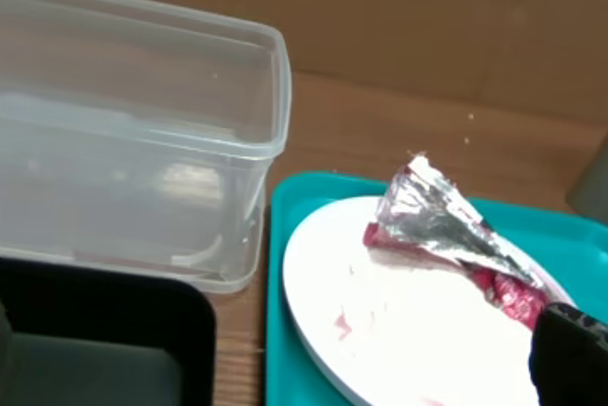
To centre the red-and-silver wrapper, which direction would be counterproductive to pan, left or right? Left
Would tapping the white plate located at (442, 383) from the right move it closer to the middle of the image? Yes
